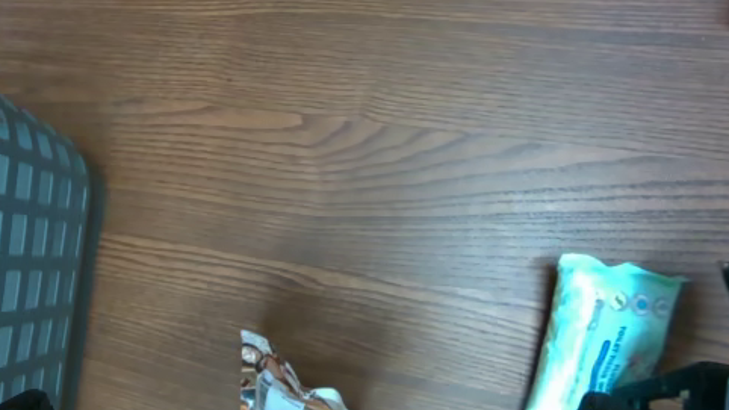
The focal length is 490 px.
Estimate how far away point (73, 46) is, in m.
0.452
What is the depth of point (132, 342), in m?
0.422
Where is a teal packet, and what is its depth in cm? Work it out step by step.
Location: (614, 300)
Edges: (545, 339), (655, 365)
Span in the image = √((655 − 545)² + (365 − 339)²) = 113 px
Actual span ≈ 7.1 cm
Depth = focal length × actual span / span in the image = 490 × 7.1 / 113 = 30.8 cm
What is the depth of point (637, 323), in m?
0.322
